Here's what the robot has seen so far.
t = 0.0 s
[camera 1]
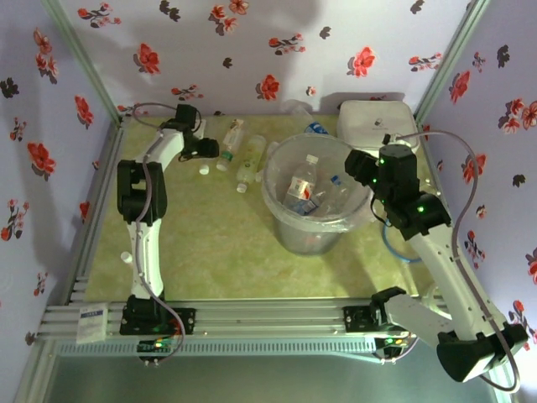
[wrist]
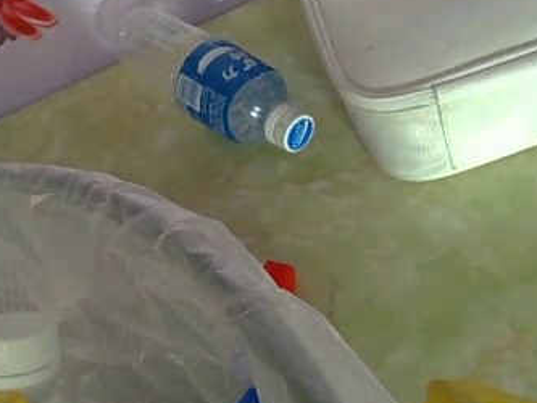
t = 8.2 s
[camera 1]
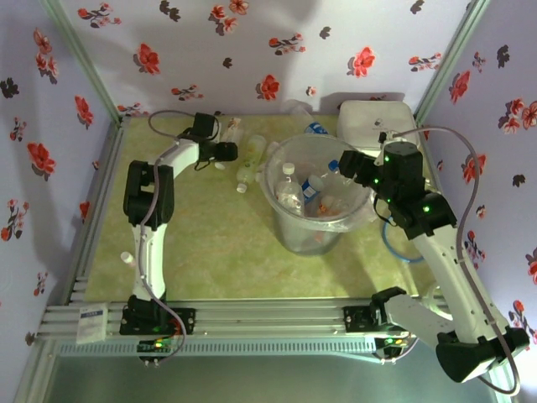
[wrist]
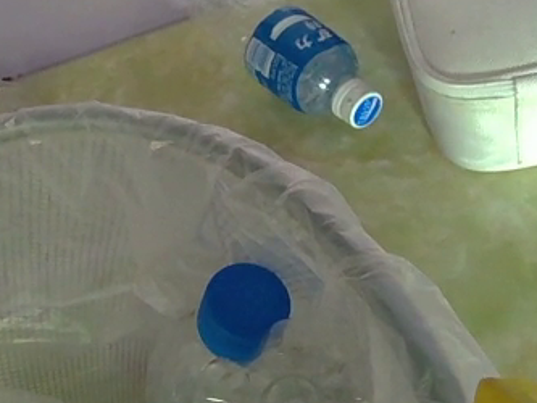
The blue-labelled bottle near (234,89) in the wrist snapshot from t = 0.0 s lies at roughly 45.0 centimetres from the camera.
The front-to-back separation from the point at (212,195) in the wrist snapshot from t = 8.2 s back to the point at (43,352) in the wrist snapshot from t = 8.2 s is 11.3 centimetres.
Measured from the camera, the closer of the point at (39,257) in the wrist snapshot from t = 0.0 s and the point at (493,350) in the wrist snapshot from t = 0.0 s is the point at (39,257) in the wrist snapshot from t = 0.0 s.
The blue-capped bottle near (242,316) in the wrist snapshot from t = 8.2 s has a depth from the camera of 20.7 centimetres.
